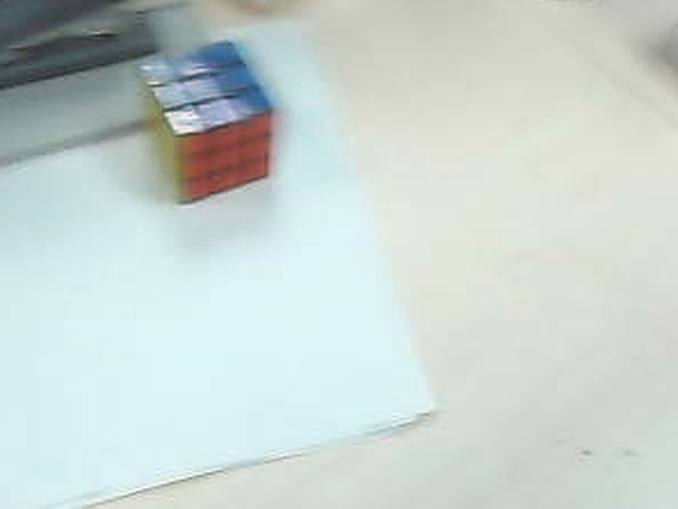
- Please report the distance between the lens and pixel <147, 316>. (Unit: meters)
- Its depth is about 0.578m.
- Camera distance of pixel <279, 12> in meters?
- I'd say 0.722m.
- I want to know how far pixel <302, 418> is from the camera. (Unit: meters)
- Approximately 0.548m.
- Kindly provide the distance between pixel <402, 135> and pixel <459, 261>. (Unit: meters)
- That's roughly 0.100m.
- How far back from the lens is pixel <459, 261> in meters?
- Roughly 0.616m.
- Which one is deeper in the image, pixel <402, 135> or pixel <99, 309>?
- Pixel <402, 135> is the farther one.
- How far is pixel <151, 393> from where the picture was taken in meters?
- About 0.550m from the camera.
